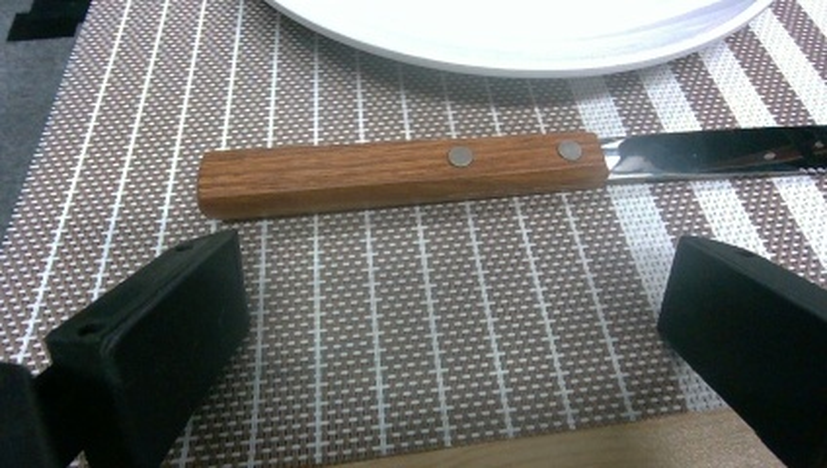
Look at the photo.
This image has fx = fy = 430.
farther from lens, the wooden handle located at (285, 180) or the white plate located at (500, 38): white plate
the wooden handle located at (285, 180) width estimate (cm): 1.5
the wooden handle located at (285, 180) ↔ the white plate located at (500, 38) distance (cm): 8.1
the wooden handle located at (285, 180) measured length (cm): 9.7
